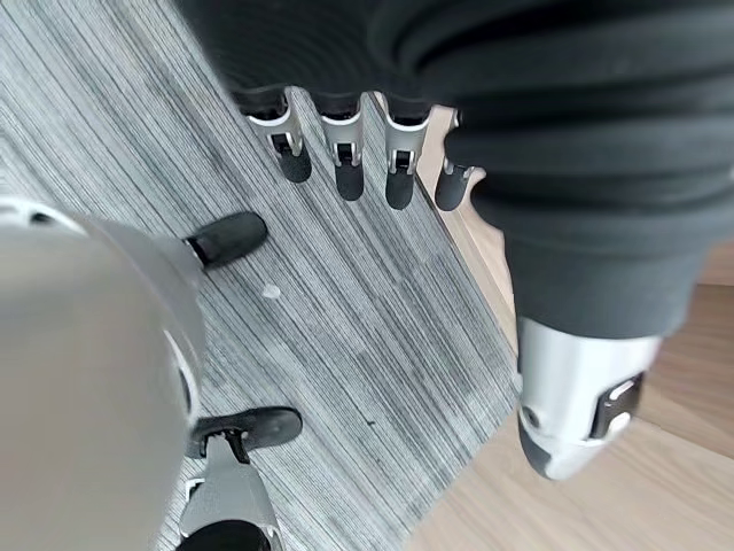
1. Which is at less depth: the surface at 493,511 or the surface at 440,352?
The surface at 493,511.
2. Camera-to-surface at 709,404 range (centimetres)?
50 centimeters.
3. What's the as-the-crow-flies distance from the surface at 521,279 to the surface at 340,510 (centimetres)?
74 centimeters.
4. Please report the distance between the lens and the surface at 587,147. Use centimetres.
5 centimeters.
